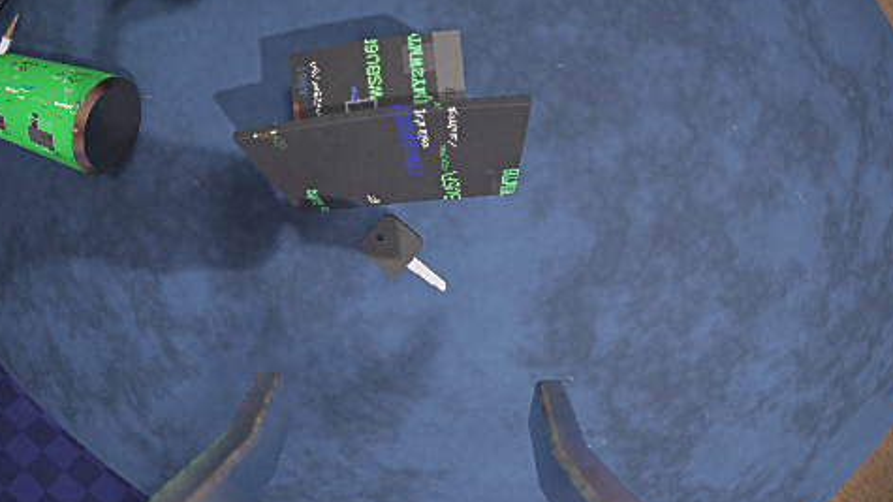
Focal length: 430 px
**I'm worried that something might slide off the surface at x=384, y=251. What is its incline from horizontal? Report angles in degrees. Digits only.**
1

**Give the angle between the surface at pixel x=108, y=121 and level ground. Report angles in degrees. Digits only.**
90

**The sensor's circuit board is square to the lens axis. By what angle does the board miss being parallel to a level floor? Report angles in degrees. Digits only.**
16

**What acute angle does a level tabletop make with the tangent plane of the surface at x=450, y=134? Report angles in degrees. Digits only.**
56

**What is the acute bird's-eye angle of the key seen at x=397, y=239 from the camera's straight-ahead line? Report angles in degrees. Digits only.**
51

